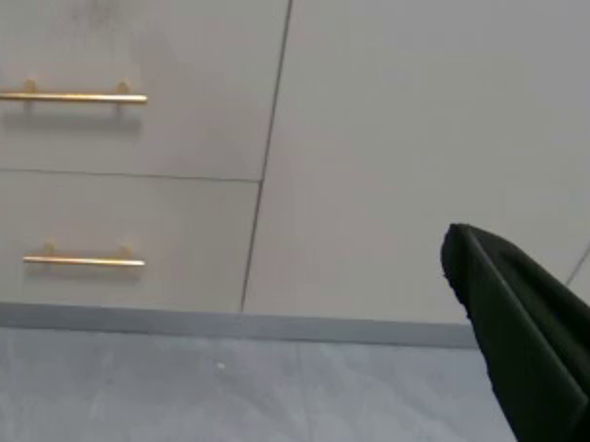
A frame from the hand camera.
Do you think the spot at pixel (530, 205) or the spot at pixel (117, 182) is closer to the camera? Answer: The spot at pixel (117, 182)
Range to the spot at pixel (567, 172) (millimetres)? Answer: Approximately 831 mm
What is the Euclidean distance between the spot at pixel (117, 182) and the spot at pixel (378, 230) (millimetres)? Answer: Approximately 338 mm
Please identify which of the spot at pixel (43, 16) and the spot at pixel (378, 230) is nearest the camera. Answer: The spot at pixel (43, 16)
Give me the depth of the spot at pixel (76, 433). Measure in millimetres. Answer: Approximately 813 mm
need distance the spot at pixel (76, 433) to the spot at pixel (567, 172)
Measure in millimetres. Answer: Approximately 696 mm
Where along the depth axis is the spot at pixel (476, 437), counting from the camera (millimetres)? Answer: Approximately 923 mm
